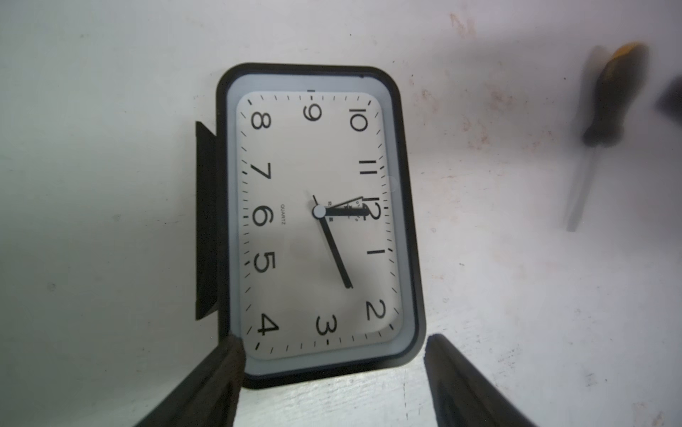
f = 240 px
Query: Project the fingertip-to-screwdriver vector onto the approach axis: how long is it?
Options: 39 mm | 156 mm | 78 mm
Result: 156 mm
Query: If I wanted my jaws lined up with the screwdriver, how far would I slide sideways?
Options: left: 226 mm | right: 226 mm
Result: right: 226 mm
